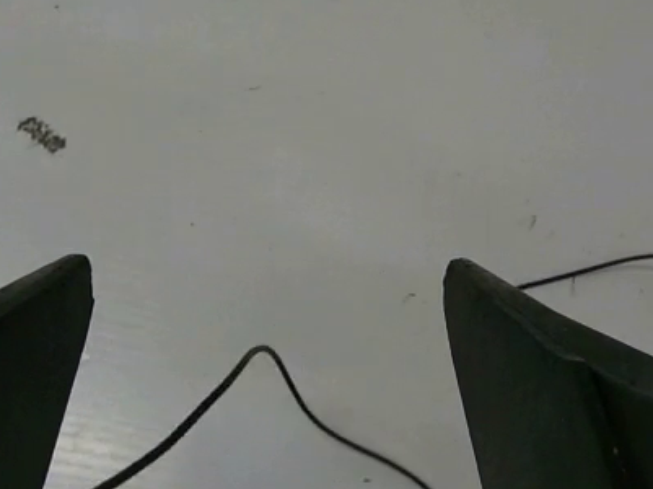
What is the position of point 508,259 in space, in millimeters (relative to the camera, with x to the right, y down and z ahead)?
(93, 7, 334)

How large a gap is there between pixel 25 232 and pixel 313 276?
14.2cm

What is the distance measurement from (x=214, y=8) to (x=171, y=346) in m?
0.204

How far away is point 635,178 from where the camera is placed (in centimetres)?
36.4

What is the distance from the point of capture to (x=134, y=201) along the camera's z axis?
0.317 m

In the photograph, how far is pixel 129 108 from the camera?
33.7 centimetres

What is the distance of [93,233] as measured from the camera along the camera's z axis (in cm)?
30.7

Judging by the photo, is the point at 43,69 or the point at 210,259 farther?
the point at 43,69

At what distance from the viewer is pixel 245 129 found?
34.2 cm

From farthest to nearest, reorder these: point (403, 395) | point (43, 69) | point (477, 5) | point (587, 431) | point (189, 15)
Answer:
point (477, 5) > point (189, 15) > point (43, 69) > point (403, 395) > point (587, 431)

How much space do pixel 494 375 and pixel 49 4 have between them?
34.9cm

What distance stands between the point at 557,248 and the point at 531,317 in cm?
24.8

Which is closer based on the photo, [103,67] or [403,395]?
[403,395]

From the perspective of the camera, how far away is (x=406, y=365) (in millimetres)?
305

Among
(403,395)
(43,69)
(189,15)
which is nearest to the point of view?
(403,395)

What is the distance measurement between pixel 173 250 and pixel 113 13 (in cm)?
15.5

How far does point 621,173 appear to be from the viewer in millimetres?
364

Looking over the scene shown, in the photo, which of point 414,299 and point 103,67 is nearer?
point 414,299

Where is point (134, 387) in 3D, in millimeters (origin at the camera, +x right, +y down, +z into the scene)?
(-85, 63, 283)

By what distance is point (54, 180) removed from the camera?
0.315 meters

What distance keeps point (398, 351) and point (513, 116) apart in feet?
0.515

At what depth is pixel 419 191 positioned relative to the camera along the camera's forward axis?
0.342 m

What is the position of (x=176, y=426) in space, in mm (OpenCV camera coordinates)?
(-65, 78, 280)
